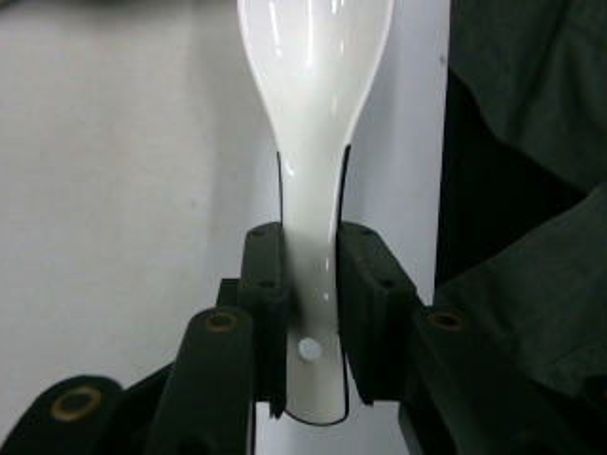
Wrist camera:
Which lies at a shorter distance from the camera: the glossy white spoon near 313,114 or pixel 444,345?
Pixel 444,345

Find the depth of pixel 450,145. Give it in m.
0.209 meters

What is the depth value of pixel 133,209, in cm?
14.2 centimeters

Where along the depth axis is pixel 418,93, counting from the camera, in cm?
15.7 centimeters

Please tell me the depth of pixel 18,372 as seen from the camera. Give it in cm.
13.3 centimeters

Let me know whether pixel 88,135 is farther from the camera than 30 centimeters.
No

